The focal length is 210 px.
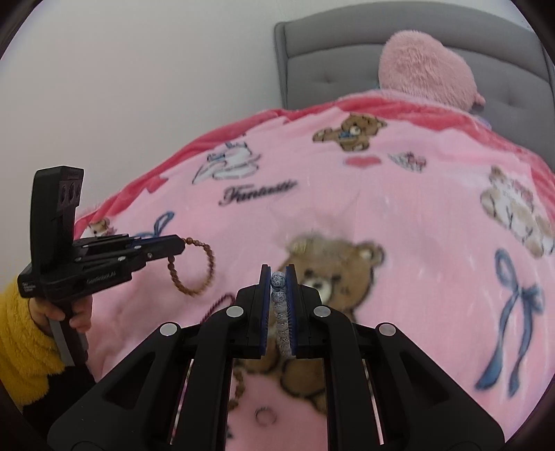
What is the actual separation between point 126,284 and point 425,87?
1.004m

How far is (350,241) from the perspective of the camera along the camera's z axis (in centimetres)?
28.5

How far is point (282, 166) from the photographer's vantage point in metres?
0.484

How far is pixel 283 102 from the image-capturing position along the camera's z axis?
116.0 cm

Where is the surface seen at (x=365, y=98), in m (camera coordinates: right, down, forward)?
(0.307, -0.417, 0.603)

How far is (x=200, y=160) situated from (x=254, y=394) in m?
0.647

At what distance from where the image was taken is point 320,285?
23.9 cm

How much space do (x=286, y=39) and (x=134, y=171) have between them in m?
1.111

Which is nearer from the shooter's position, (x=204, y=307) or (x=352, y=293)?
(x=352, y=293)

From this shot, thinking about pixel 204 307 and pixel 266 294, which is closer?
pixel 266 294

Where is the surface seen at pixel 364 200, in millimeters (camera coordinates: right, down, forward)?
(149, -32, 337)

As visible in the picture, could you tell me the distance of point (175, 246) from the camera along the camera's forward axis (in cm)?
19.6

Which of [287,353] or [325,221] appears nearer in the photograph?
[287,353]

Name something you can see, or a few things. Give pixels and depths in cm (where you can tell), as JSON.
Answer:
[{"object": "printed bear", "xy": [333, 271], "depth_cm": 25.1}, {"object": "speckled white bead bracelet", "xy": [279, 302]}, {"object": "small ring", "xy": [265, 415]}]

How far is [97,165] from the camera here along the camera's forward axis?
2.130 feet

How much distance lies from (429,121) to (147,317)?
800mm

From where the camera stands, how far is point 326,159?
1.552ft

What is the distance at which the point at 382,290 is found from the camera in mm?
208
